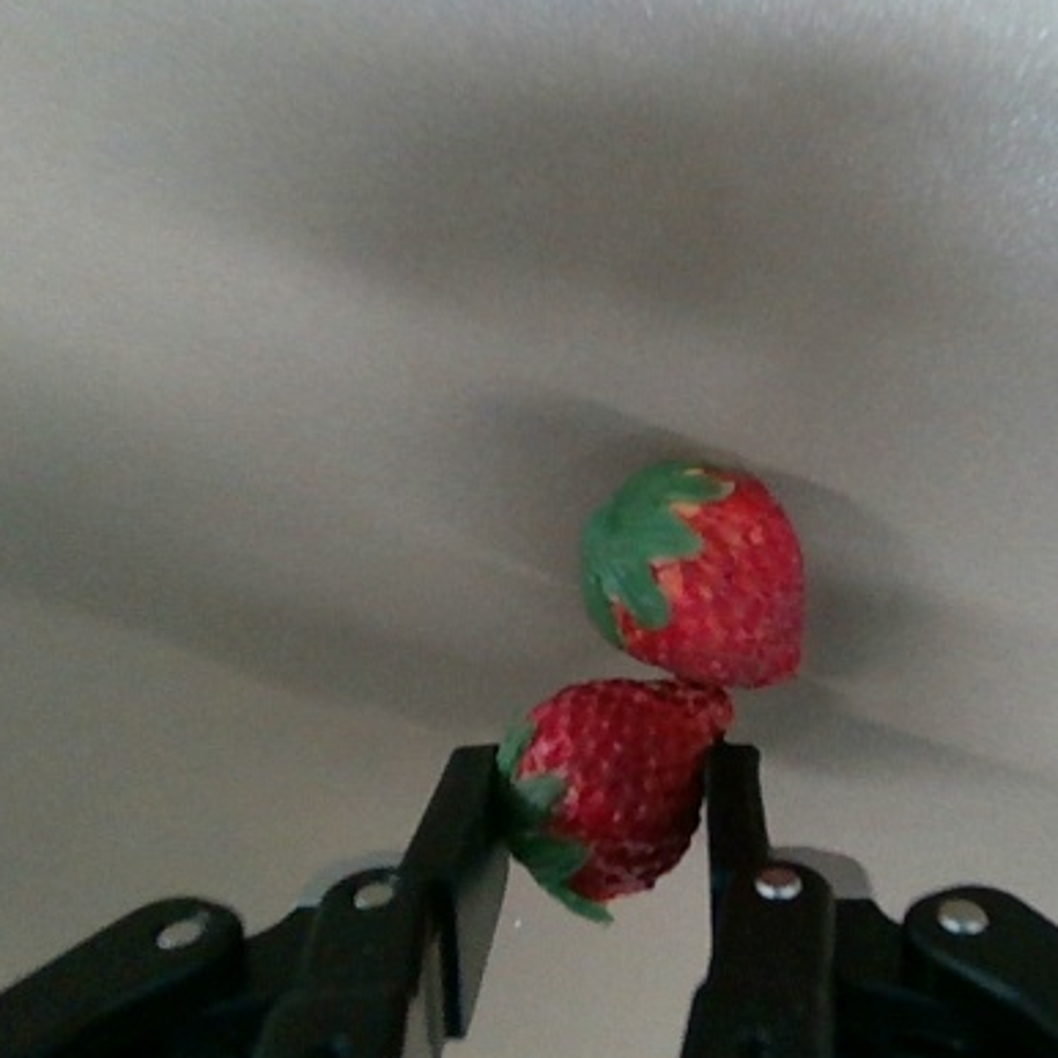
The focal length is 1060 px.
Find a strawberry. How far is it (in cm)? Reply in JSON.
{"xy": [689, 552], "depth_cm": 14.8}
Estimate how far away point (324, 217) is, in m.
0.16
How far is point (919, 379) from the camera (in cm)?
15.7
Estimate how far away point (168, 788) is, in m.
0.20
